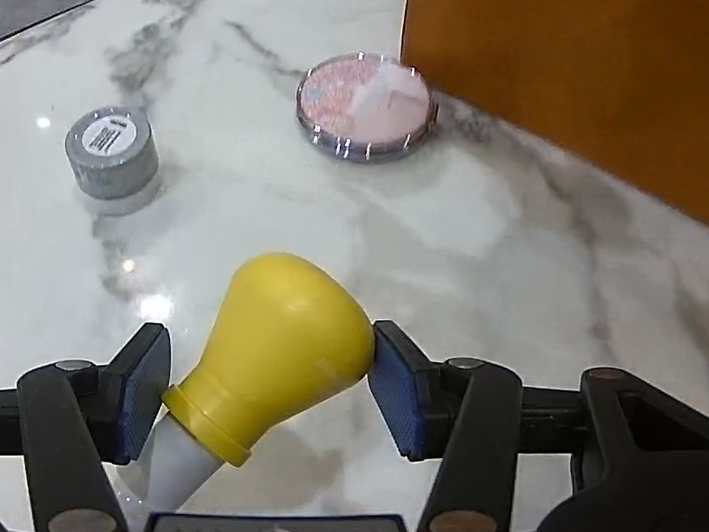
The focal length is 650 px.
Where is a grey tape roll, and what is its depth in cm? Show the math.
Position in the image: (111, 155)
Edges: (71, 165), (154, 140)
Size in the image = sqrt((154 - 71)**2 + (165 - 140)**2) = 87 px
True size ~ 3.9 cm
Depth = focal length * true size / size in the image = 650 * 3.9 / 87 = 29.1 cm
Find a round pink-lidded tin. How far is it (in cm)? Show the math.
Position in the image: (367, 110)
Edges: (295, 107), (435, 107)
Size in the image = 435 - 295 = 140 px
True size ~ 7.1 cm
Depth = focal length * true size / size in the image = 650 * 7.1 / 140 = 33.0 cm
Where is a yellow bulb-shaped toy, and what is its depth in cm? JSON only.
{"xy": [281, 355], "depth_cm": 11.9}
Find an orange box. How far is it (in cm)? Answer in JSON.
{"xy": [619, 55], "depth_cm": 26.1}
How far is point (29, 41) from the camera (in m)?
0.393
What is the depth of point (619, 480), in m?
0.061
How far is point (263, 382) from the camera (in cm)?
11.9
